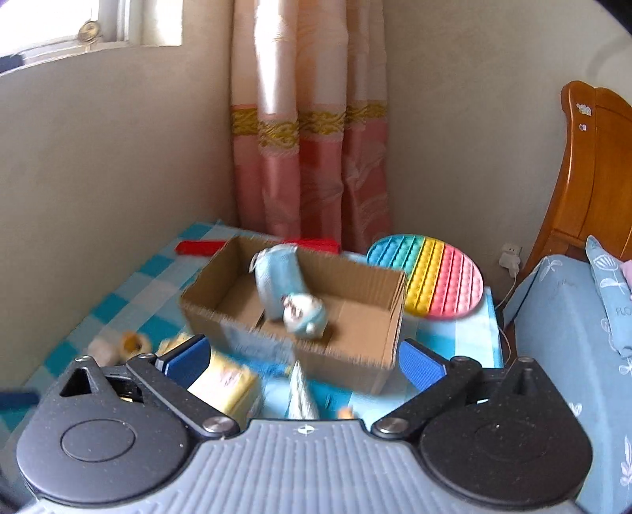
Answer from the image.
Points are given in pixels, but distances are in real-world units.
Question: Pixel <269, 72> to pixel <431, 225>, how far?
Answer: My estimate is 88.1 cm.

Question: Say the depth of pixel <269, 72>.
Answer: Approximately 40.3 cm.

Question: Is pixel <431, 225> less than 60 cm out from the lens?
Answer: no

